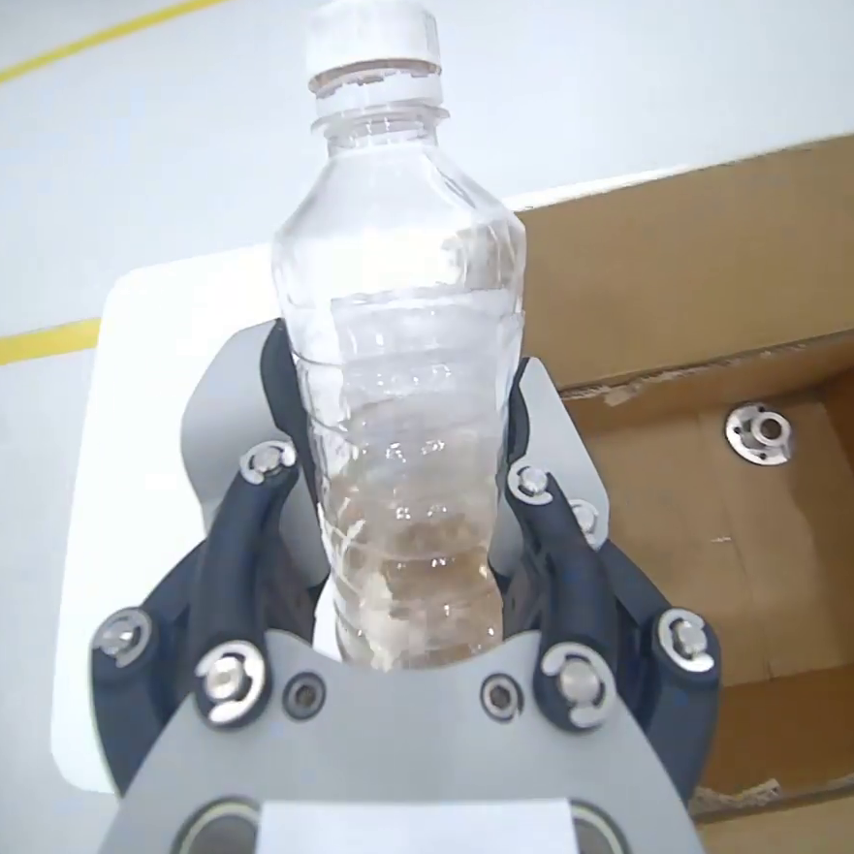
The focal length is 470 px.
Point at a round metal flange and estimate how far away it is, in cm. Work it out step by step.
Position in the image: (759, 433)
Endpoints: (725, 435), (792, 435)
Apparent span = 792 - 725 = 67 px
True span ~ 5.9 cm
Depth = focal length * true span / apparent span = 470 * 5.9 / 67 = 41.4 cm
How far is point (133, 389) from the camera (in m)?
0.562
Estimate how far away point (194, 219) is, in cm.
147.3
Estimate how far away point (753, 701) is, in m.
0.312
